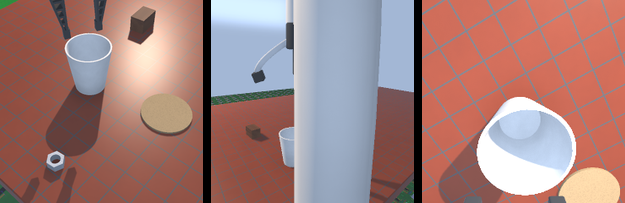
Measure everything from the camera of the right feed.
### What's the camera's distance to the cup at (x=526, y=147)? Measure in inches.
9.3

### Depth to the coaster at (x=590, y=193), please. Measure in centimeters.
28.4

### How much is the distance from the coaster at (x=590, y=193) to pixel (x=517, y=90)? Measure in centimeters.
18.6

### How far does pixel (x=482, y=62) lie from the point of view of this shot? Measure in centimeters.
23.3

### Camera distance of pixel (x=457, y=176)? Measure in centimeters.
26.3

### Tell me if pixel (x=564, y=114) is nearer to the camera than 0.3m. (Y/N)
Y

